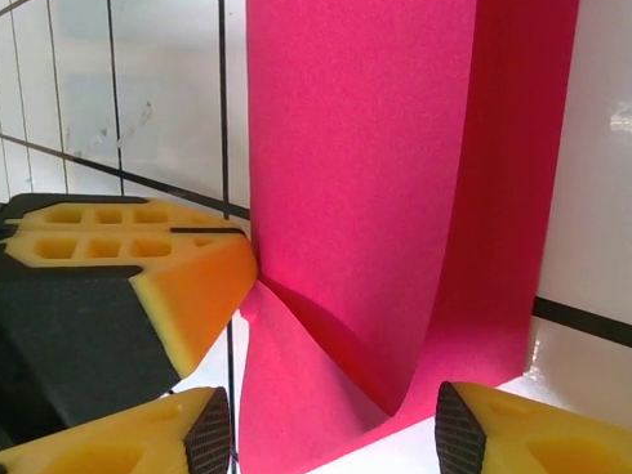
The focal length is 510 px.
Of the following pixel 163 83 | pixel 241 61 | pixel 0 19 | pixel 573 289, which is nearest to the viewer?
pixel 573 289

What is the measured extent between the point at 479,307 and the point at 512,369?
0.02 m

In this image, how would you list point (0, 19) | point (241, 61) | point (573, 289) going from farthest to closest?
point (0, 19) → point (241, 61) → point (573, 289)

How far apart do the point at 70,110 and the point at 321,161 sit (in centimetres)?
24.5

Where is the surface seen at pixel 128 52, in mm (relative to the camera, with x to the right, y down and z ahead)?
(-83, -81, 222)

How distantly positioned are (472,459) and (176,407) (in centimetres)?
4.7

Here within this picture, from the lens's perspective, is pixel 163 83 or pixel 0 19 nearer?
pixel 163 83

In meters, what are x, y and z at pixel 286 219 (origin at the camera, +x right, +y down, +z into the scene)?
(-0.007, -0.005, 0.131)

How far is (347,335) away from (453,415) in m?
0.03

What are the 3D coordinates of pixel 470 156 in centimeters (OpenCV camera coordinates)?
(2.5, -1.3, 8.0)

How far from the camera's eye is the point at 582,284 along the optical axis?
89 millimetres

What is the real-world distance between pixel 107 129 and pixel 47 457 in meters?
0.22

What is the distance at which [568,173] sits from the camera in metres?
0.09

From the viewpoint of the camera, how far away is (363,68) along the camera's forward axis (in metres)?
0.10

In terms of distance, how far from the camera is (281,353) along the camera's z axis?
0.461 feet

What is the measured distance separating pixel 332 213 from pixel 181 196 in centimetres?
11.0

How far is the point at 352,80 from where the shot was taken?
100mm

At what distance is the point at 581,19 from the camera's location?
8.2cm

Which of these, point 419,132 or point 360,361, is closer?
point 419,132

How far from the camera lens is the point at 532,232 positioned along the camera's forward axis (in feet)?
0.30

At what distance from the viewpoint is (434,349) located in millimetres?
92

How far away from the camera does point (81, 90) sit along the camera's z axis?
0.28 meters

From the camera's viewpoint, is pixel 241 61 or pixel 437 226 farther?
pixel 241 61
